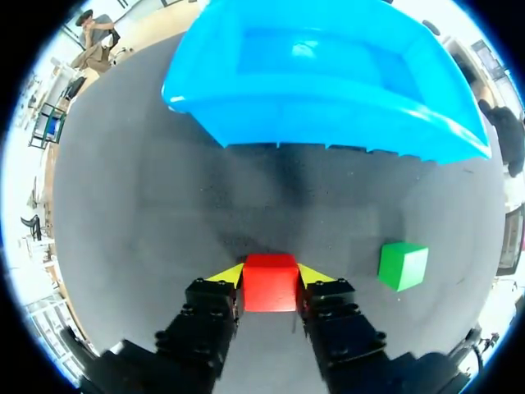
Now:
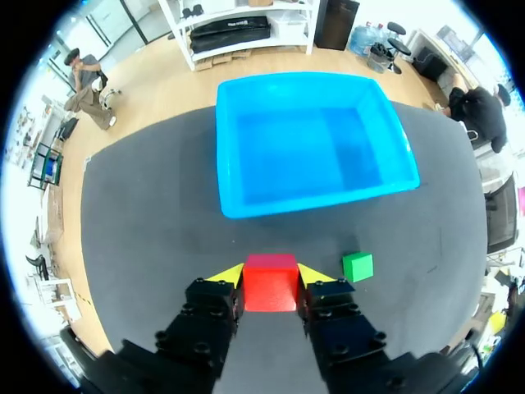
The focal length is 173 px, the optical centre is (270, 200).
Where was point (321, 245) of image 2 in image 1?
[355, 222]
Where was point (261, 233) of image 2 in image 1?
[254, 182]
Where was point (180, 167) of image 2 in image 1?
[158, 86]
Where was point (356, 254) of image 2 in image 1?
[402, 246]
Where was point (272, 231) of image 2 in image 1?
[275, 182]
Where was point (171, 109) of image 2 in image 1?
hidden
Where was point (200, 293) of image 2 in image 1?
on the gripper
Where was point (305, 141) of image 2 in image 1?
[341, 65]
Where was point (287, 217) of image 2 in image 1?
[305, 162]
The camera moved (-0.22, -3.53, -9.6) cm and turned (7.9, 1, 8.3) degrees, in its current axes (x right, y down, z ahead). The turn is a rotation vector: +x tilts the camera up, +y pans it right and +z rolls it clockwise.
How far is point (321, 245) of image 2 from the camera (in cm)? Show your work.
Same point in image 1: (355, 222)
Lens distortion: too large to triangulate
Depth ≈ 20.9 cm
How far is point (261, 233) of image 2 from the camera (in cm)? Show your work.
Same point in image 1: (254, 182)
Lens distortion: small
Corrected for the turn = (254, 182) rotated by (-7.9, -1, -8.3) degrees = (250, 209)
Disparity in y = 209 - 233 = -24 px
Pixels from centre = 209 - 200 = 9 px
Depth = (focal length · move down - pixels from centre · move ahead) / disparity = (173 · (-3.53) - 9 · (-9.6)) / (-24) = (-610.69 - (-86.4)) / (-24) = -524.29 / (-24) = 21.8 cm
